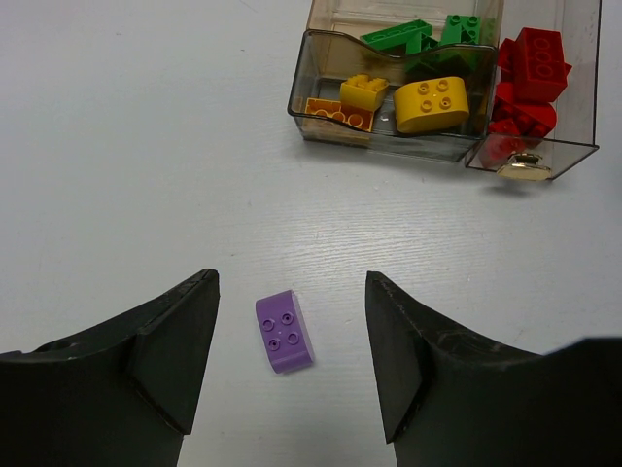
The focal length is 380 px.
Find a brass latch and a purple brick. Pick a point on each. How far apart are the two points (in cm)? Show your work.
Brass latch: at (523, 165), depth: about 30.4 cm
Purple brick: at (279, 316), depth: about 30.4 cm
Gap in the image plane: about 23.0 cm
Depth gap = 30.4 - 30.4 = 0.0 cm
Straight-line distance = sqrt(gap in the image plane^2 + depth gap^2) = sqrt(23.0^2 + 0.0^2) = 23.0 cm
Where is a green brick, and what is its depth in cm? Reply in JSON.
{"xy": [396, 36], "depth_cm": 36.2}
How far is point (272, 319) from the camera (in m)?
0.304
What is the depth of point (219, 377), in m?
0.338
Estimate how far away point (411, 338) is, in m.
0.083
